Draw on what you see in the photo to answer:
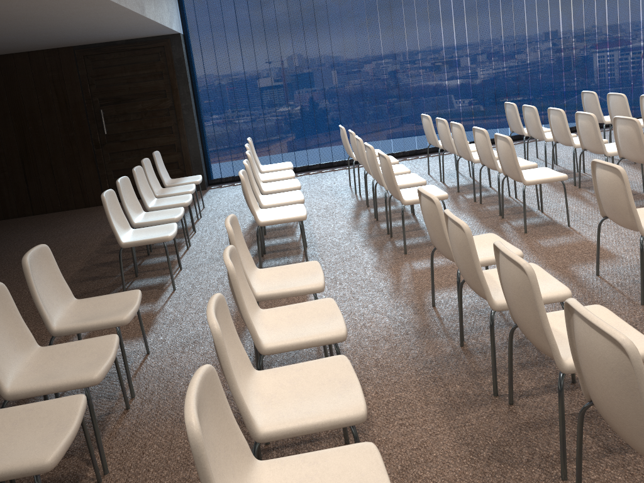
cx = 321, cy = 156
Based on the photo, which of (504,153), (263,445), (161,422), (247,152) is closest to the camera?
(263,445)

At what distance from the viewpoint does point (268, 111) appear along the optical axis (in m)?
8.91

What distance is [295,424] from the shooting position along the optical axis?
2.03 meters

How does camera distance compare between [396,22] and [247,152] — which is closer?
[247,152]

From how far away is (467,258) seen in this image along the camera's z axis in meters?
2.79

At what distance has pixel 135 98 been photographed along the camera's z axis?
333 inches

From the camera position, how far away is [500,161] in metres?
5.38

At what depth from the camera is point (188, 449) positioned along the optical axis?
2.68 m

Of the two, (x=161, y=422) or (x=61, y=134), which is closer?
(x=161, y=422)

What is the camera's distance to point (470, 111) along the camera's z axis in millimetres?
9309

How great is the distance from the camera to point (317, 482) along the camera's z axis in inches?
69.0

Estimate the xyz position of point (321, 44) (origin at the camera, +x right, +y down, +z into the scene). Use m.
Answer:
(-0.02, -1.78, 8.83)

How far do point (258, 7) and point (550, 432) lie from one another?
741 cm

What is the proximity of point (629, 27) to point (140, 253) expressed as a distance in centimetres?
861

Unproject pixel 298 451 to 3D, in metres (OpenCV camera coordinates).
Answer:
(-0.11, 1.38, 2.57)

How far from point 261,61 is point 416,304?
573 cm

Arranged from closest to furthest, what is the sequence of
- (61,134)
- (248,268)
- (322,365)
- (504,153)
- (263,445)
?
(322,365)
(263,445)
(248,268)
(504,153)
(61,134)

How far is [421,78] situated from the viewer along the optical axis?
9137 millimetres

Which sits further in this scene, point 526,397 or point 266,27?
point 266,27

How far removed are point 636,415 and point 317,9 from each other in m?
7.84

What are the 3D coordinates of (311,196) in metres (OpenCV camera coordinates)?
(-0.14, 0.54, 7.46)

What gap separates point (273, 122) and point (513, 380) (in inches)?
258

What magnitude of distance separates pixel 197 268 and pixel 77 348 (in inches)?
92.9
